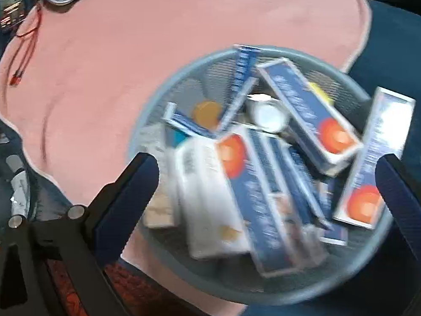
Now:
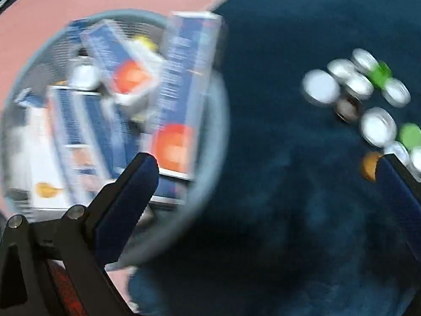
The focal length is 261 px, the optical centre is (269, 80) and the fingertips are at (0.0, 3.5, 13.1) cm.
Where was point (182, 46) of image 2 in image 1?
[382, 119]
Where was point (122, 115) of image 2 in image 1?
[304, 163]
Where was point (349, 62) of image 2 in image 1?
out of view
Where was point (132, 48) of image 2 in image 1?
[324, 102]
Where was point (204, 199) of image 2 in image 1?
[377, 245]
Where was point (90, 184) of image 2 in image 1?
[291, 233]
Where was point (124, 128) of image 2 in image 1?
[307, 177]
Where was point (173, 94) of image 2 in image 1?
[372, 160]
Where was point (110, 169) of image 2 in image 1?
[303, 218]
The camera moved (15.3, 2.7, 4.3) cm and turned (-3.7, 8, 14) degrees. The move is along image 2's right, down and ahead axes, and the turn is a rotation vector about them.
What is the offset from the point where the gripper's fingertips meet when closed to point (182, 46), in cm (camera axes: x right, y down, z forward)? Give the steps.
Same point in image 1: (382, 119)
Lens distortion: too large to triangulate
Depth ≈ 20.5 cm
Right of the camera ≈ -7.1 cm
Down from the camera ≈ -2.8 cm
From the fingertips = (right, down, depth) − fingertips = (-7.1, -2.8, 20.5) − (0.0, 3.5, 13.1) = (-7.1, -6.3, 7.4) cm
Between the fingers? no
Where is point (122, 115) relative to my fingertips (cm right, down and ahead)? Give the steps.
Same point in image 1: (304, 163)
Lens distortion: too large to triangulate
Depth ≈ 19.1 cm
Right of the camera ≈ -12.3 cm
Down from the camera ≈ 2.9 cm
From the fingertips = (right, down, depth) − fingertips = (-12.3, 2.9, 19.1) − (0.0, 3.5, 13.1) = (-12.3, -0.6, 6.0) cm
Between the fingers? no
